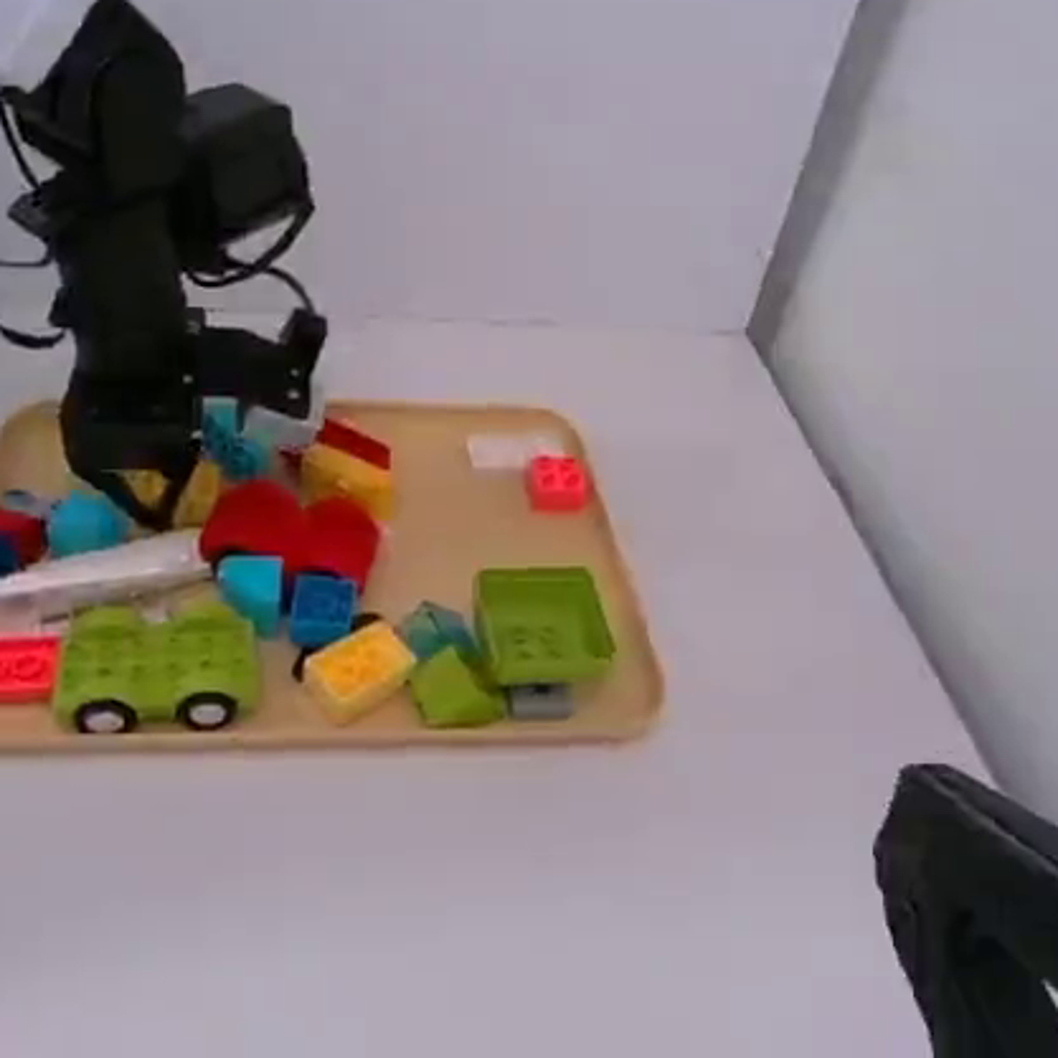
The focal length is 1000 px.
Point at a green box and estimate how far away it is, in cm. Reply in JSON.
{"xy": [544, 627], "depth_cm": 52.8}
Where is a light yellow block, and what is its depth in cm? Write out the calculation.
Position in the image: (359, 671)
Opposite edges: (317, 701), (398, 640)
Size in pixels = √((398 - 317)² + (701 - 640)²) = 101 px
Real size ≈ 5.2 cm
Distance = focal length · real size / size in pixels = 1000 · 5.2 / 101 = 51.5 cm
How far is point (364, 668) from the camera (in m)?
0.50
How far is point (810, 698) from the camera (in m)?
0.54
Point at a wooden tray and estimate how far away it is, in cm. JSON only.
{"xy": [465, 518], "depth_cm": 62.0}
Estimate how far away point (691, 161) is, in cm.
73.3
